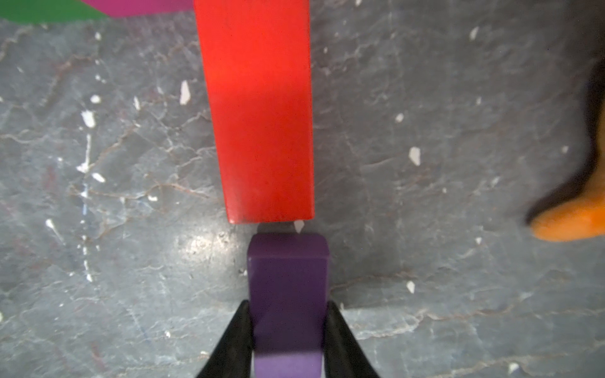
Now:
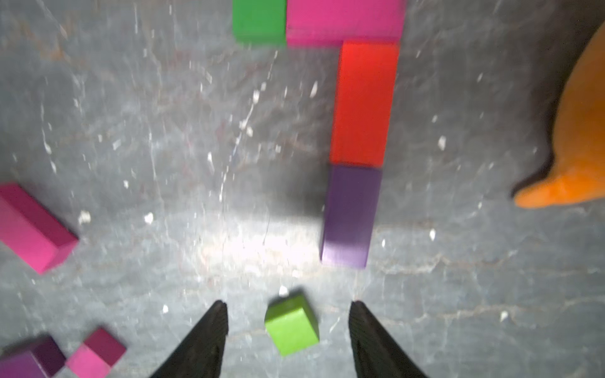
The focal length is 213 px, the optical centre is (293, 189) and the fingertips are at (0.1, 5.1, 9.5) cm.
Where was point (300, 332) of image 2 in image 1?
out of view
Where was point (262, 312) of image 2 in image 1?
out of view
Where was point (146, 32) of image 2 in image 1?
out of view
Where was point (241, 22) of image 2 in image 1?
out of view
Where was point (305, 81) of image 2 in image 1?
[164, 77]
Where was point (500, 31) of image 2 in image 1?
out of view
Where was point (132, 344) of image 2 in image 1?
out of view
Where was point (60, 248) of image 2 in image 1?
out of view
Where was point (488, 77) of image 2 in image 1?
[489, 32]
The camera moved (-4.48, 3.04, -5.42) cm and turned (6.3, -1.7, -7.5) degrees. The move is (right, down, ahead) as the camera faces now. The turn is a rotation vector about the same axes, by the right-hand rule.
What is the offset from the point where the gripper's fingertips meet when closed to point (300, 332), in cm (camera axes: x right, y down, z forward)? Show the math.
Same point in image 1: out of view, so can't triangulate
Depth: about 15.1 cm
Right of the camera: about 0.5 cm
Down from the camera: about 9.5 cm
From the fingertips = (right, down, depth) - fingertips = (0.5, 9.5, 15.1) - (0.1, 5.1, 9.5) = (0.4, 4.4, 5.6) cm
Would the fingertips close on that exact spot? no
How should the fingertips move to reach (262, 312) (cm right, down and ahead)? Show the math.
Same point in image 1: out of view, so can't triangulate
Depth: about 16.7 cm
Right of the camera: about -2.4 cm
Down from the camera: about 9.0 cm
From the fingertips = (right, down, depth) - fingertips = (-2.4, 9.0, 16.7) - (0.1, 5.1, 9.5) = (-2.5, 3.9, 7.2) cm
Would the fingertips close on that exact spot? no
